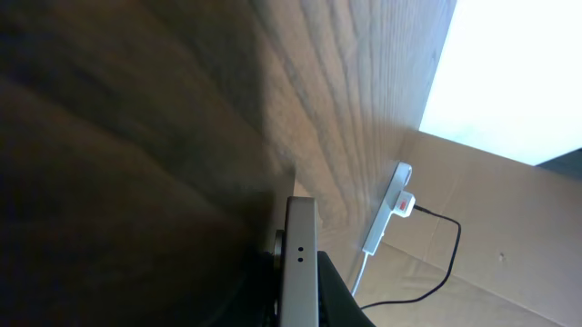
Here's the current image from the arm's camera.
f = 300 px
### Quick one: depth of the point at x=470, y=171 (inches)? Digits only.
38.6

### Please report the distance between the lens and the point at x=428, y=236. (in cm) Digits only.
99.0

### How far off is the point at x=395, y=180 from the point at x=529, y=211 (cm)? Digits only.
59.0

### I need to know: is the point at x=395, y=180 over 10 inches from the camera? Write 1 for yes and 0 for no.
1

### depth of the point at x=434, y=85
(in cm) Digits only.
71.8

